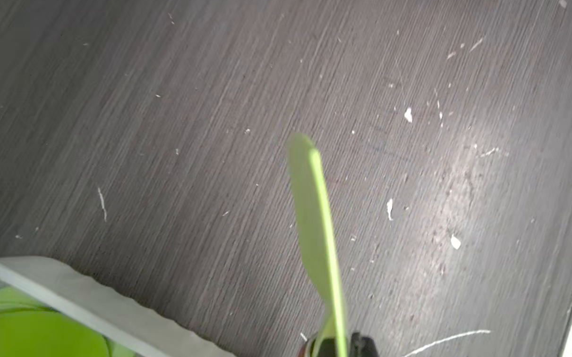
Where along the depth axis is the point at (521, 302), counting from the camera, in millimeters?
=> 231 mm
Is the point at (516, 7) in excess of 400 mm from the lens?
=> no
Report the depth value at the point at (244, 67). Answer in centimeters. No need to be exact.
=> 26 cm
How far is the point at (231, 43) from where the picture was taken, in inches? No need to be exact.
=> 10 in
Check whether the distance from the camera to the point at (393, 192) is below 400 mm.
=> yes
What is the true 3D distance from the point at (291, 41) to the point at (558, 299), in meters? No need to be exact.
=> 0.30 m
